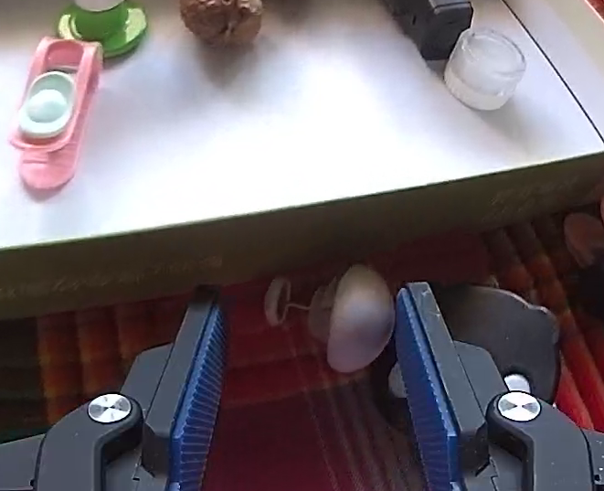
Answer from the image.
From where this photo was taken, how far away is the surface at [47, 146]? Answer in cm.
about 13.1 cm

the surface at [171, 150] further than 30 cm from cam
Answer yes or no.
no

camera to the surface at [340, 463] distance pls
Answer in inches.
about 5.1 in

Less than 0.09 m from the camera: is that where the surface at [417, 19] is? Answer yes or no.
no

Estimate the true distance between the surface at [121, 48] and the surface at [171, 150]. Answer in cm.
about 4.4 cm

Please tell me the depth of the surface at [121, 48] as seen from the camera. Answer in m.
about 0.173 m

